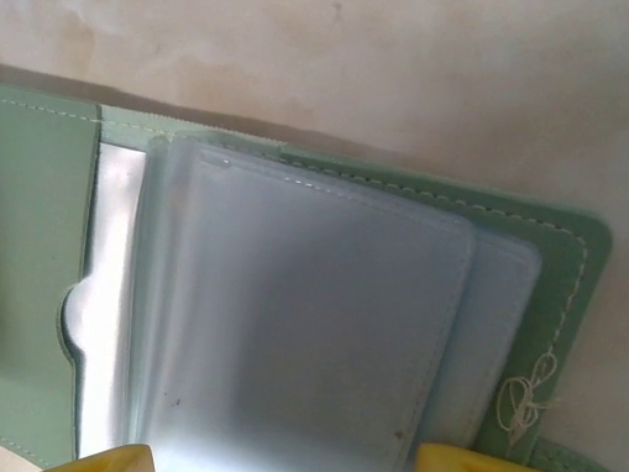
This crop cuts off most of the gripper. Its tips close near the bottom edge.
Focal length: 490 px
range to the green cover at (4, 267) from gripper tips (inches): 4
